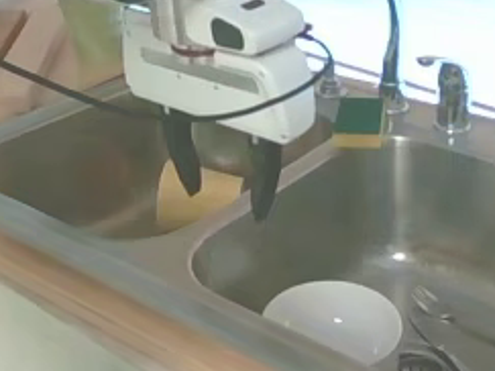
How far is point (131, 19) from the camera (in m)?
0.728
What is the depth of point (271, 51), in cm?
62.0
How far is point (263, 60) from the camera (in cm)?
62.2
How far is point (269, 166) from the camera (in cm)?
69.8
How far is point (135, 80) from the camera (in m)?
0.735
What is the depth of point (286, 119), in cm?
63.4
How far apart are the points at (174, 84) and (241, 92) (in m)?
0.084
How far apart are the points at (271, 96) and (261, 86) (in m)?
0.013
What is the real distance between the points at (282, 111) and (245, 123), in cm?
4.9
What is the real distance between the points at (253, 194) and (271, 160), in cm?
3.6
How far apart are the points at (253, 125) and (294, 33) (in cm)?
8.4
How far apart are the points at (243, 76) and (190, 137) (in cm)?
13.1
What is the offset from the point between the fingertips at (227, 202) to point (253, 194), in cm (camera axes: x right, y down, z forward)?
3.1, -1.2, -4.7
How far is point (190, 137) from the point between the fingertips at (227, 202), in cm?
7.0
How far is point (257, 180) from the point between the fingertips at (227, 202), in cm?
7.3
